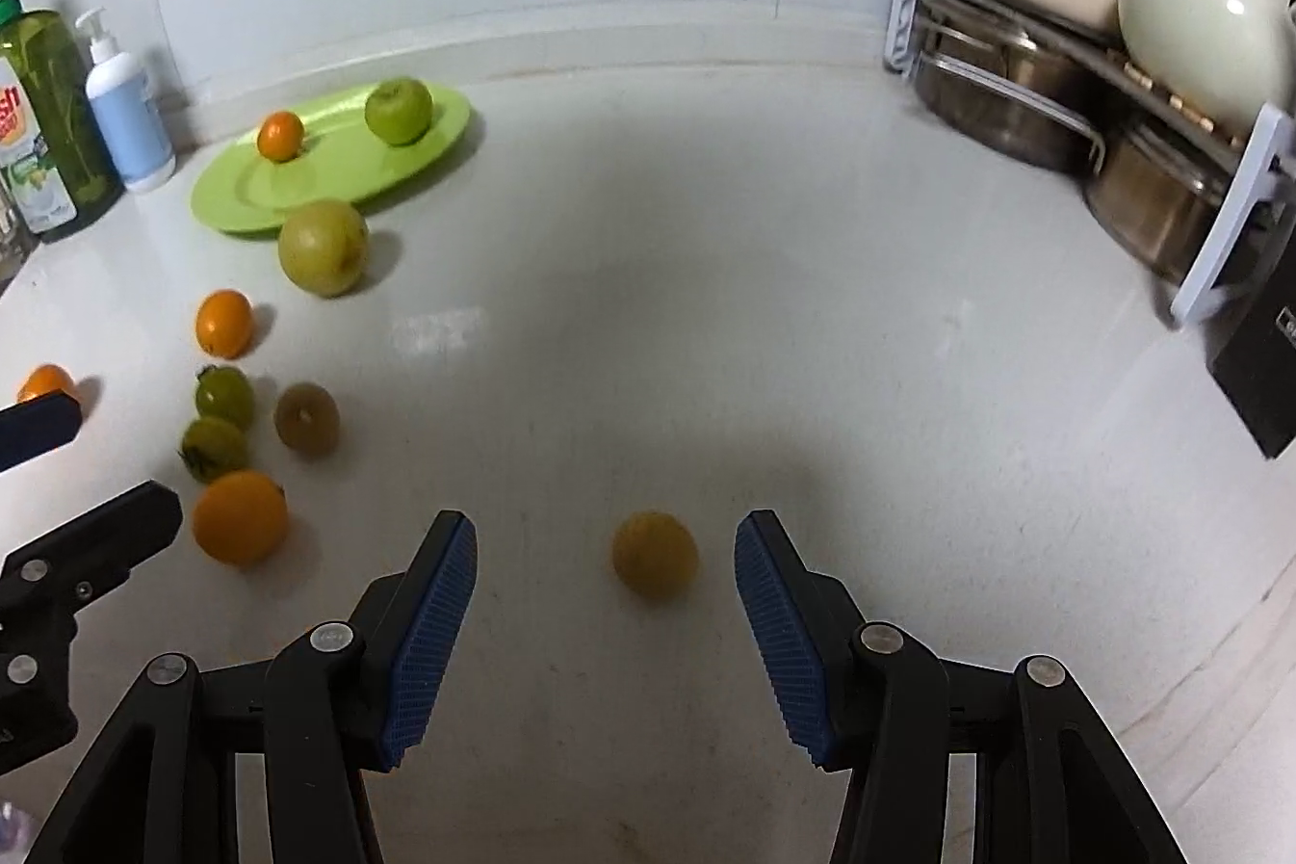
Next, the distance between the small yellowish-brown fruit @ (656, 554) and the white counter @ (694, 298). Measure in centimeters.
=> 14.3 centimeters
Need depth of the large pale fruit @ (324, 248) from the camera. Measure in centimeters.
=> 26.0 centimeters
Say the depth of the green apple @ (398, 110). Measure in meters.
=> 0.365 meters
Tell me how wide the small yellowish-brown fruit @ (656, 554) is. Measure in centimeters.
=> 2.7 centimeters
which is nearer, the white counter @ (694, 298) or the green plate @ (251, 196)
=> The white counter
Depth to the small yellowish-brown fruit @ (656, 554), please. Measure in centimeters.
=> 16.8 centimeters
